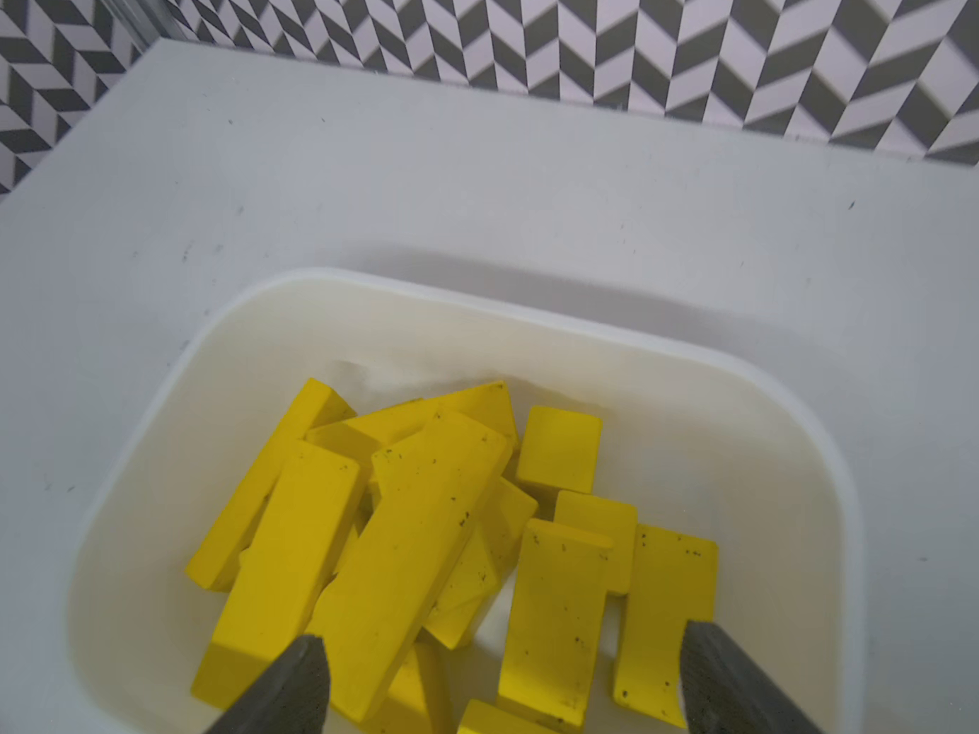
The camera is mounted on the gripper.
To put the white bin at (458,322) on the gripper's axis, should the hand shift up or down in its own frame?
Go up.
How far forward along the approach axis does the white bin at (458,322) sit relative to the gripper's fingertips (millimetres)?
Close to 115 mm.
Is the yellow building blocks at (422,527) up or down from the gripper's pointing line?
The gripper should go down.
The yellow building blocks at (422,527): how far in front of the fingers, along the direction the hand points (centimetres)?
About 5.9 cm along the axis.
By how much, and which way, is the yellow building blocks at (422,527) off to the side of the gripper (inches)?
Best guess: 0.8 in left.
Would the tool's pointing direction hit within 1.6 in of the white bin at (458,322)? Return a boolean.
true
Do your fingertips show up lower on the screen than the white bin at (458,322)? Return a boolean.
True.
